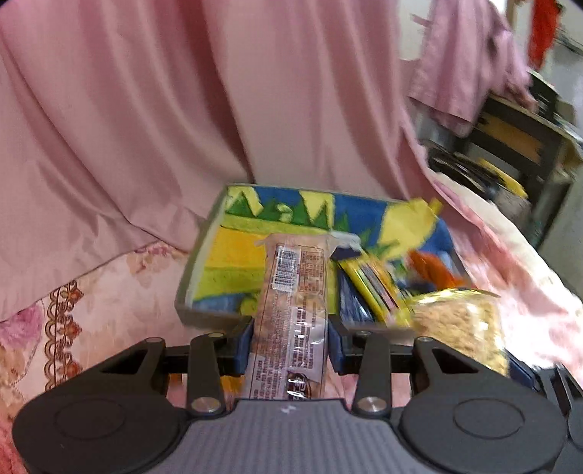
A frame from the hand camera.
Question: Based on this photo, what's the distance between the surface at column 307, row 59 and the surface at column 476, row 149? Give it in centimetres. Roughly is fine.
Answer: 68 centimetres

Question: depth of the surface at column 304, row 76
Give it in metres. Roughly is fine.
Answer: 0.37 metres

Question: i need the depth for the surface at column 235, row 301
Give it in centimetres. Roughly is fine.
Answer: 31 centimetres

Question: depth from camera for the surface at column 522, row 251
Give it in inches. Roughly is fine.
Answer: 14 inches

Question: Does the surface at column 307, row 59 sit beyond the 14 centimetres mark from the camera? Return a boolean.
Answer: true

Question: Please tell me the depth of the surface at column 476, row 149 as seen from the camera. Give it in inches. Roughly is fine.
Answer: 29 inches

